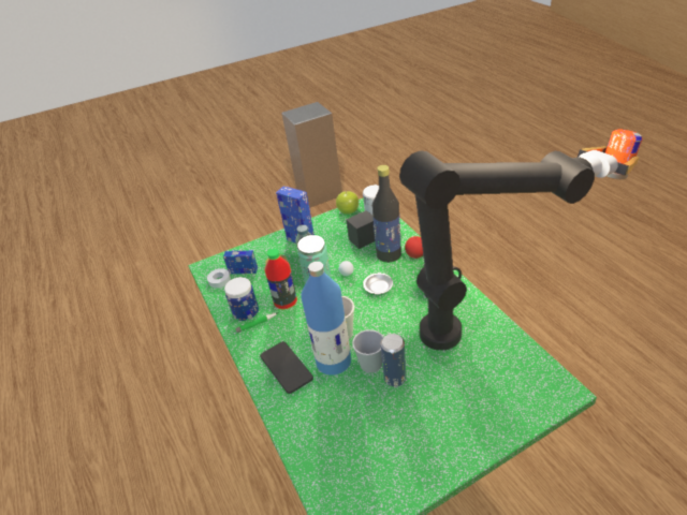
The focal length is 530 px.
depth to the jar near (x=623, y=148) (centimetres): 124
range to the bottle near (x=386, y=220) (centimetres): 146
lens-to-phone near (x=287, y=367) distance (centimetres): 130
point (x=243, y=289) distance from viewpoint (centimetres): 139
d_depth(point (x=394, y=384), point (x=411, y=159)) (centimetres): 21
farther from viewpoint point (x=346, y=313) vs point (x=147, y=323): point (x=147, y=323)
